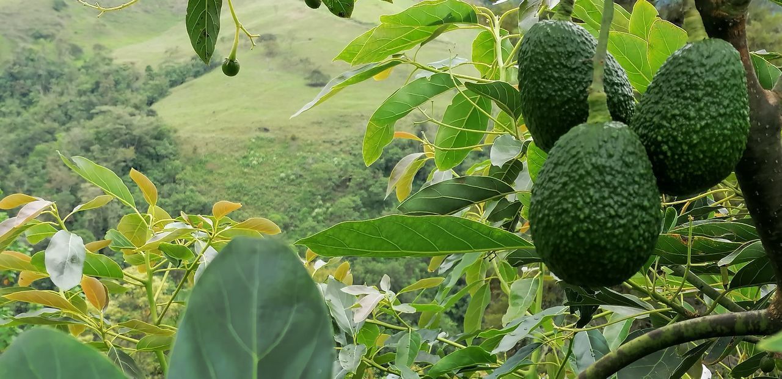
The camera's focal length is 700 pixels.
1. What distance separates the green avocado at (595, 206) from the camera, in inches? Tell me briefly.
Roughly 15.1 inches from the viewpoint.
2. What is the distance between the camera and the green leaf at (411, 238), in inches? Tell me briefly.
Approximately 17.3 inches.
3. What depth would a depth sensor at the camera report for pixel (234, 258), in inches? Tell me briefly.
That's 8.8 inches.
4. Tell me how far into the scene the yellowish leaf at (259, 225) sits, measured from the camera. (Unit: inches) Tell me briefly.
Depth: 36.6 inches.
